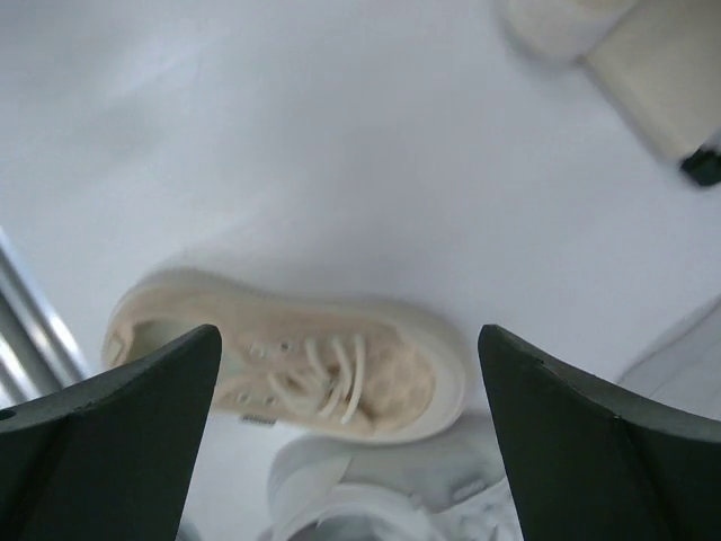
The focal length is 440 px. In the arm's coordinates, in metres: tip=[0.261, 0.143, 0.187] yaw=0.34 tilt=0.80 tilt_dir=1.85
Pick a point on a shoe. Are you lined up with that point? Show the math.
Shoe: pixel (356, 371)
Spot straight below the gripper: (335, 283)
Gap right in the image: about 0.012 m
Gap up in the image: about -0.045 m
Image right, in the arm's axes = (cos(yaw), sin(yaw)) = (cos(0.34), sin(0.34)) = (0.943, 0.333)
Image up, in the arm's axes = (-sin(yaw), cos(yaw)) = (-0.333, 0.943)
Move = gap right * image right + gap up * image up = 0.012 * (0.943, 0.333) + (-0.045) * (-0.333, 0.943) = (0.026, -0.038) m
Target = tip + move = (0.261, 0.143) + (0.026, -0.038) = (0.287, 0.105) m
Length of the move = sqrt(0.026^2 + (-0.038)^2) = 0.046 m
Lined up (within 0.02 m)? 0.046 >= 0.02, so no
